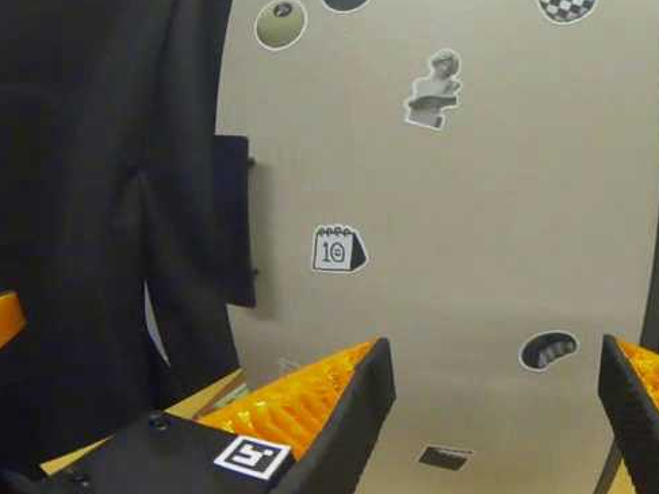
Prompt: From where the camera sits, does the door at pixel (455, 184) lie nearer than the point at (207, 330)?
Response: yes

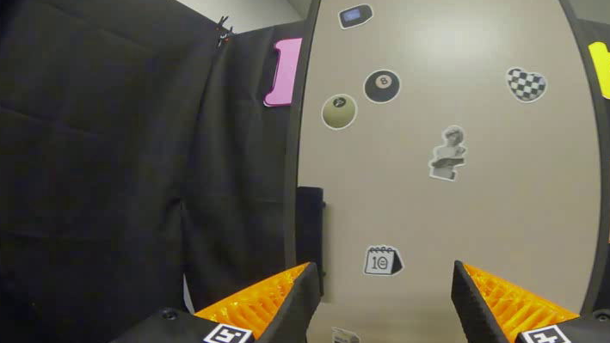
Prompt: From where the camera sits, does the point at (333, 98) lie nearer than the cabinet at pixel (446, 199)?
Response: no

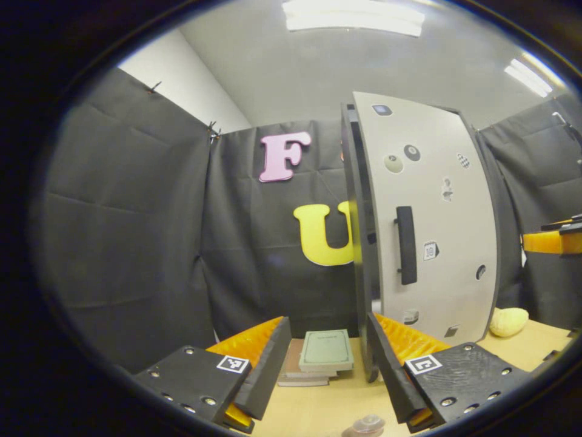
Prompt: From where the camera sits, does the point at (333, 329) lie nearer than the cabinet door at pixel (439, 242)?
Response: no

